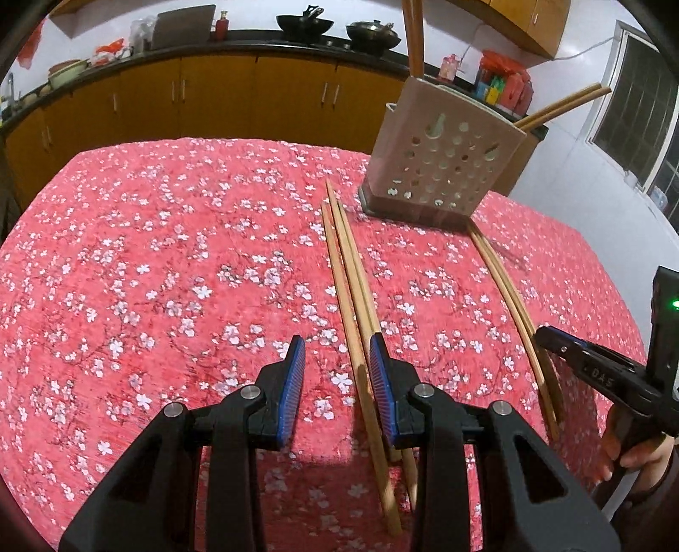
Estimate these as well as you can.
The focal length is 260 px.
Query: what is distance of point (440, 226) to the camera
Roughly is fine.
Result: I'd say 28 cm.
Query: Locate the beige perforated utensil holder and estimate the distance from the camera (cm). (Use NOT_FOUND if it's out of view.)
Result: (441, 166), 22 cm
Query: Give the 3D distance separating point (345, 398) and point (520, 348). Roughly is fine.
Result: About 17 cm.
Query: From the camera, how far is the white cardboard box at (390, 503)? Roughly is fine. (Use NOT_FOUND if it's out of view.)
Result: NOT_FOUND
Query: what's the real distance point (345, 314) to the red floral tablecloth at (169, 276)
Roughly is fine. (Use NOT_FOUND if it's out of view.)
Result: Somewhere around 13 cm.
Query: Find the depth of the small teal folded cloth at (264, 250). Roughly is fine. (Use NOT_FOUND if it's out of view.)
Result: NOT_FOUND
